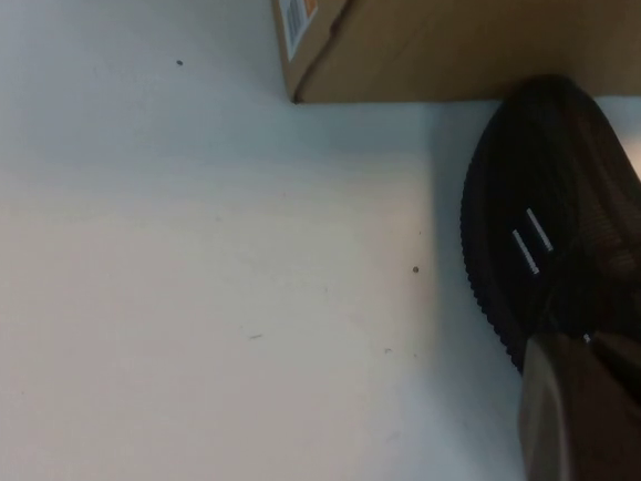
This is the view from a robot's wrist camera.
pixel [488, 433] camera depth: 34.5 centimeters
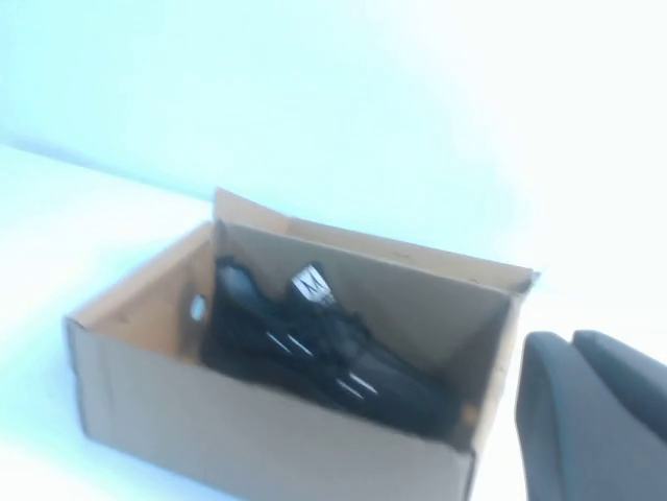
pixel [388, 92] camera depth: 79.4 centimeters
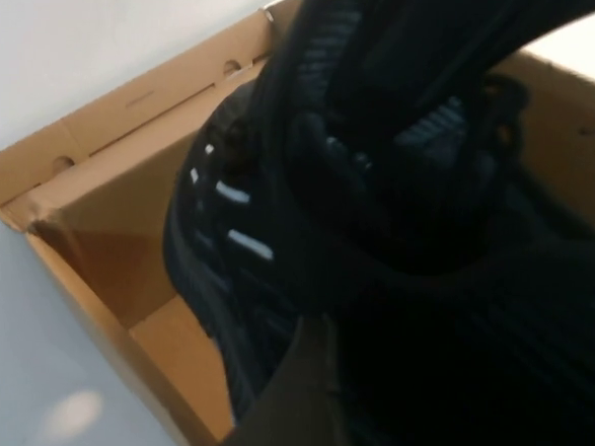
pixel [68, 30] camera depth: 59.0 centimeters
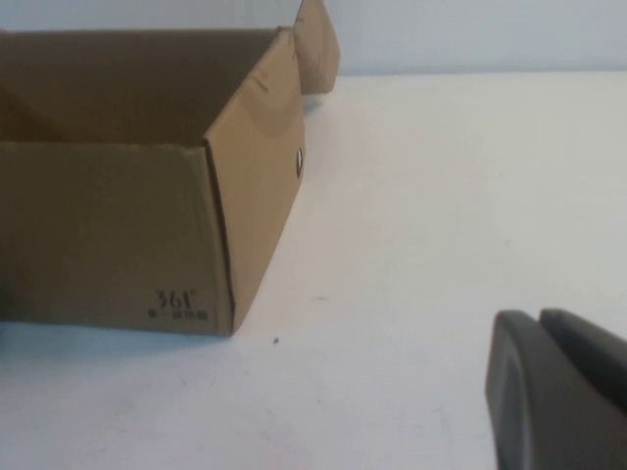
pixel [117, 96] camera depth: 52.8 centimeters
